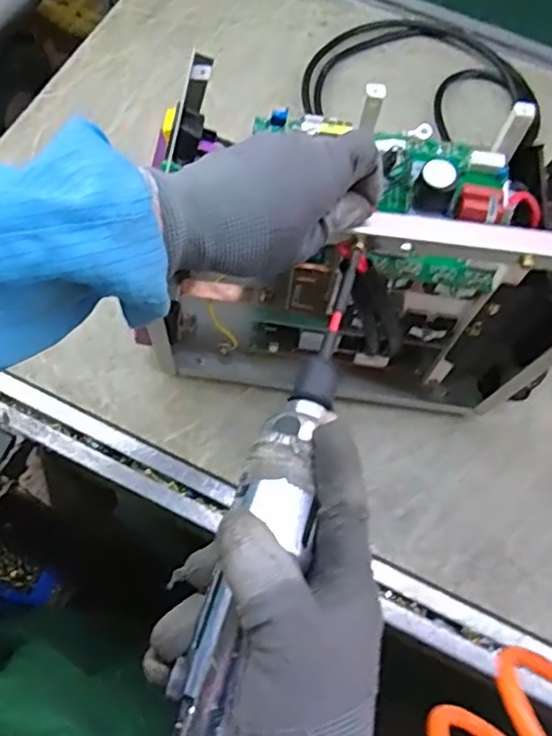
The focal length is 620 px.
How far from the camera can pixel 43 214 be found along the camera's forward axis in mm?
238

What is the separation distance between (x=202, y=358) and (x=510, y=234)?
288 mm

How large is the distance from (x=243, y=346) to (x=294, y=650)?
35.2 cm

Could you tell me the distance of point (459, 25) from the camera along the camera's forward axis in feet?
2.511

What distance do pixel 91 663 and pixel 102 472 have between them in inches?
7.69

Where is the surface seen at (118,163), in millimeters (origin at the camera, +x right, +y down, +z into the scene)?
(-69, -89, 264)

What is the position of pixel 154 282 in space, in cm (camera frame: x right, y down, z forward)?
(-5.5, -3.8, 27.4)

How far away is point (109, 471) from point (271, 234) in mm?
304

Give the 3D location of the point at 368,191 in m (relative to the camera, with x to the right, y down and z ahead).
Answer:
(0.051, -0.098, 0.342)

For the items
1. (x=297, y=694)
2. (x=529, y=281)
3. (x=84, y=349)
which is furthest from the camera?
(x=84, y=349)

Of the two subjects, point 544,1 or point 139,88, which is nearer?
point 139,88

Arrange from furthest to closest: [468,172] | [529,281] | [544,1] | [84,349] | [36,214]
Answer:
[544,1], [84,349], [468,172], [529,281], [36,214]

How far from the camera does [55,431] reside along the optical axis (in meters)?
0.532

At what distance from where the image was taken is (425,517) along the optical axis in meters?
0.526

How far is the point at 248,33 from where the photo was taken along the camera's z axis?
2.382 feet

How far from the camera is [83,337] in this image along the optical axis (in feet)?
1.924

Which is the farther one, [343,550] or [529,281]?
[529,281]

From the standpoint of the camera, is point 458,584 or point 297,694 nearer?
point 297,694

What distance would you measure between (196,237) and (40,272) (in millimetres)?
78

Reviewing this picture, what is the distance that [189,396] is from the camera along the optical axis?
55.3 cm

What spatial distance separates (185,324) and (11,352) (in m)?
0.258

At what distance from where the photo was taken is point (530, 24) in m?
0.789

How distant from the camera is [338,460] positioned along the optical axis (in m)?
0.268
